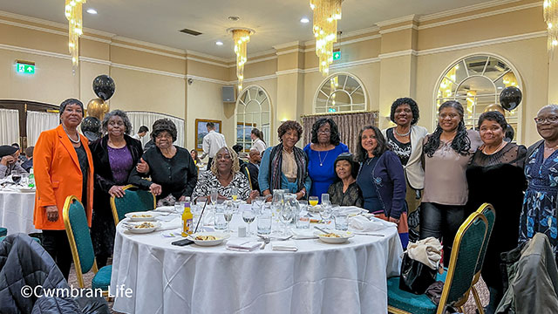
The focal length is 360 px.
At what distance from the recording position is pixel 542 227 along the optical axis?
2477mm

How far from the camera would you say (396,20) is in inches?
318

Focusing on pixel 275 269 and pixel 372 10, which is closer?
pixel 275 269

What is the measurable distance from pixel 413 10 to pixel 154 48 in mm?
7182

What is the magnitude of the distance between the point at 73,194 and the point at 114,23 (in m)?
7.18

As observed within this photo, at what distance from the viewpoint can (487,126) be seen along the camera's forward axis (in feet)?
9.39

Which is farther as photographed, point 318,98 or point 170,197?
point 318,98

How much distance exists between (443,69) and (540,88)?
5.97 ft

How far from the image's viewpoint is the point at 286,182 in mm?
3713

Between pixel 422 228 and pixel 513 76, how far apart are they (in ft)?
17.9

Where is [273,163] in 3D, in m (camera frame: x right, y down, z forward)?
(-0.06, 0.07, 3.78)

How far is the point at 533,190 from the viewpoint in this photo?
2.57 m

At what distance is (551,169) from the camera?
2447 millimetres

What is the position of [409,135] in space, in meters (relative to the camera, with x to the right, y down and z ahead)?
(1.26, -0.21, 3.53)

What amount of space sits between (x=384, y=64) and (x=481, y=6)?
2147mm

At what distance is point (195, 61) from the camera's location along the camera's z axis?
454 inches

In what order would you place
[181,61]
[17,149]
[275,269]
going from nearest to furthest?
[275,269] < [17,149] < [181,61]

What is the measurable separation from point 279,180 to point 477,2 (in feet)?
20.0

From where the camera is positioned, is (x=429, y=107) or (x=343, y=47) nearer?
(x=429, y=107)

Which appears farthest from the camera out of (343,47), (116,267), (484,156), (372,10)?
(343,47)

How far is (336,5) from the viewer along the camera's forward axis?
243 inches

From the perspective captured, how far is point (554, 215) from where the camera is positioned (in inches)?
95.6

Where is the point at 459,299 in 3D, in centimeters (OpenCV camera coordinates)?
(104, 82, 210)
